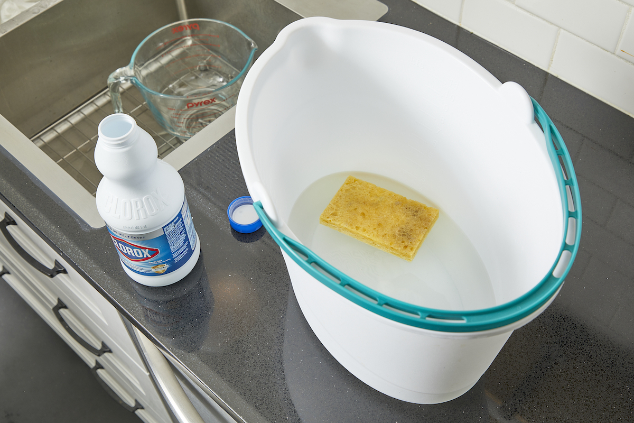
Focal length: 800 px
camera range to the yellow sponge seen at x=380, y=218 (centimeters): 81.8
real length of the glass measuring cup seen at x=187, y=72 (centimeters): 21.1
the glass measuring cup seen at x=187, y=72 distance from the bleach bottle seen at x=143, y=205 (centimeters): 46.3
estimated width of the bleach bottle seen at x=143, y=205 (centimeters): 7.8
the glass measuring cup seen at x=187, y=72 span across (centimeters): 14.6
